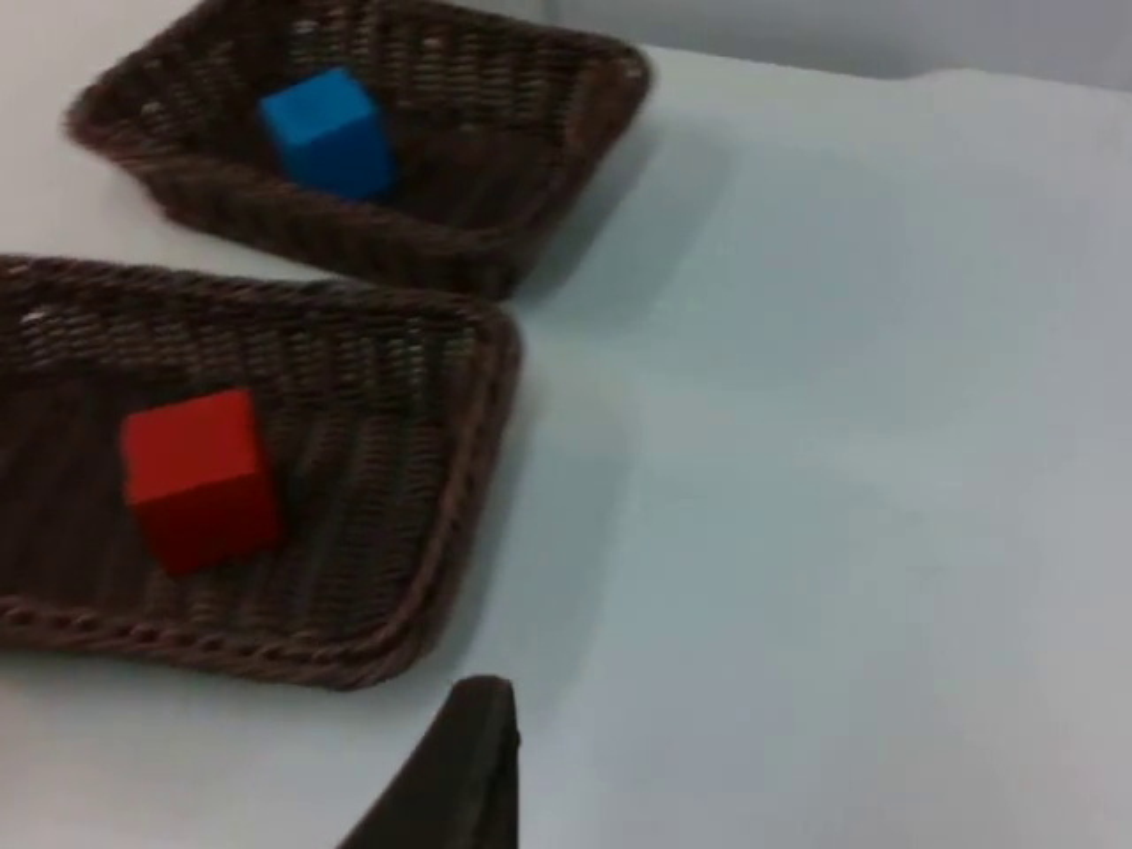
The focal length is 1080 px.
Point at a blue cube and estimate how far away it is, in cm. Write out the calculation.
Position in the image: (328, 130)
Edges: (283, 164), (381, 122)
Span in the image = √((381 − 283)² + (164 − 122)²) = 107 px
True span ≈ 5.7 cm
Distance = focal length × true span ÷ span in the image = 1080 × 5.7 ÷ 107 = 57.5 cm
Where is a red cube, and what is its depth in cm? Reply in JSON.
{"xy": [200, 478], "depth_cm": 42.9}
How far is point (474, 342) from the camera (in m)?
0.478
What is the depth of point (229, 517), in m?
0.445
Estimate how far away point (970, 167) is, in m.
0.633
